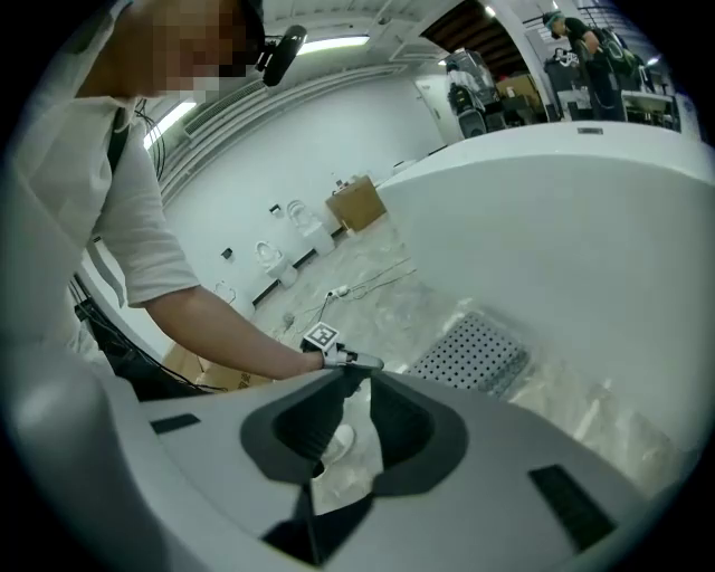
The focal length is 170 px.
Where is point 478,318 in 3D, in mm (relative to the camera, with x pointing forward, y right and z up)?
(551, 449, -120)

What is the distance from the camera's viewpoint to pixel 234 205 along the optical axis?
92.67 inches

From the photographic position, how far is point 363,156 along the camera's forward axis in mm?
2861

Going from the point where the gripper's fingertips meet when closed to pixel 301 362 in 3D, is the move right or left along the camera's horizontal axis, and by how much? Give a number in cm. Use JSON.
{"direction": "left", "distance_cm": 11.4}

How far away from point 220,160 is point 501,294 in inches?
154.09

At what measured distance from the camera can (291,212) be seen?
2521 mm

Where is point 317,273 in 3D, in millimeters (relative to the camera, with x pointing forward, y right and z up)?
(2163, -537, 182)

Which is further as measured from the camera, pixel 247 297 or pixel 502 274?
pixel 247 297

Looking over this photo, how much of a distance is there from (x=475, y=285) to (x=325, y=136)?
11.650ft

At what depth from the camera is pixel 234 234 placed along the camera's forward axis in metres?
2.501

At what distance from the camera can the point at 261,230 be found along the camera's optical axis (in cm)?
266.9

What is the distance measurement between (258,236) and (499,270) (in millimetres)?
3268

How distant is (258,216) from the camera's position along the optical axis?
101.14 inches

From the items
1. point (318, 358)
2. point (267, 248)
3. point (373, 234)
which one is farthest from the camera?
point (267, 248)

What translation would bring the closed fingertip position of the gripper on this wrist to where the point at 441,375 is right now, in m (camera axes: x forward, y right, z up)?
(0.369, 0.274, -0.234)

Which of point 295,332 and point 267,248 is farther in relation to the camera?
point 267,248

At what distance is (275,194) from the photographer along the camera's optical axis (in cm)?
256.1

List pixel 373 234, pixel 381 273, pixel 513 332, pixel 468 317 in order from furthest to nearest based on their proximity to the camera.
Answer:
pixel 373 234 → pixel 381 273 → pixel 468 317 → pixel 513 332

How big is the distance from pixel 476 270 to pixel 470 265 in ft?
0.086

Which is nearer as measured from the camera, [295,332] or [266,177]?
[295,332]

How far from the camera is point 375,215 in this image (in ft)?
8.349

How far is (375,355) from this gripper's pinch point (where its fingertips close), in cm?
72.1

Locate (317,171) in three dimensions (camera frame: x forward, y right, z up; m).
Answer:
(2.677, -0.747, 2.105)

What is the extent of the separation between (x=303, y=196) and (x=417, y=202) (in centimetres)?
286.6

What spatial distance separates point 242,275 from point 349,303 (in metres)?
2.609

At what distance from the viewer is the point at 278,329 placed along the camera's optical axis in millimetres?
1586

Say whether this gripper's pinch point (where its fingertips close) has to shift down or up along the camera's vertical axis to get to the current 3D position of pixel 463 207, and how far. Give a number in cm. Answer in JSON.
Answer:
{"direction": "up", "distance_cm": 26.1}
